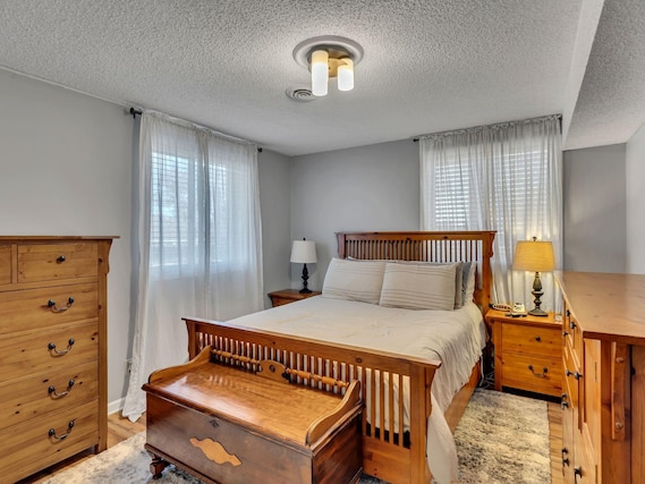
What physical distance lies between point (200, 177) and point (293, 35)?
1.85 metres

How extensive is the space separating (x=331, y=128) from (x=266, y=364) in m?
2.30

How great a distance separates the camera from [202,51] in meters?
1.99

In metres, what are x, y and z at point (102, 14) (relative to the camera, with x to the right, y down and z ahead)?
(-1.02, -1.06, 1.65)

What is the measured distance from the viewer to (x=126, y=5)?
1593 mm

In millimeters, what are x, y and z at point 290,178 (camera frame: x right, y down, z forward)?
(-414, -830, 4617)

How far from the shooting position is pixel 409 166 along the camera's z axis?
3.77m

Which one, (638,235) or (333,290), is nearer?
(638,235)

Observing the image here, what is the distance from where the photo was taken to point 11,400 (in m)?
1.82

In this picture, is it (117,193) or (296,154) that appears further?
(296,154)

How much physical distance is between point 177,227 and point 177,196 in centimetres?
27

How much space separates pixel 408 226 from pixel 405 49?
210 cm

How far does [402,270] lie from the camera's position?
3.08m

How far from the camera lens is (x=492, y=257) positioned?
3.28 metres

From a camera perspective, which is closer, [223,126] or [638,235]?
[638,235]

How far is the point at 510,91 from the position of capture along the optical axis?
251 cm

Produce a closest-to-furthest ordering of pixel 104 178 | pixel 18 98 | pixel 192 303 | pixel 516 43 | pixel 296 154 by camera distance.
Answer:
pixel 516 43, pixel 18 98, pixel 104 178, pixel 192 303, pixel 296 154

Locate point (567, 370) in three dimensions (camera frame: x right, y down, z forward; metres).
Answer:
(1.09, 0.57, 1.56)

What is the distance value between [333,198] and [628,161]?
8.96 ft

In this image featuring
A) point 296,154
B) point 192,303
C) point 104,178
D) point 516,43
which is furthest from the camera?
point 296,154

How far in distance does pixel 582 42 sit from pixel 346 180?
2744mm

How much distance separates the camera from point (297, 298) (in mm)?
3905

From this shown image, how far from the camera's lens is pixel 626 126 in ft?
7.51
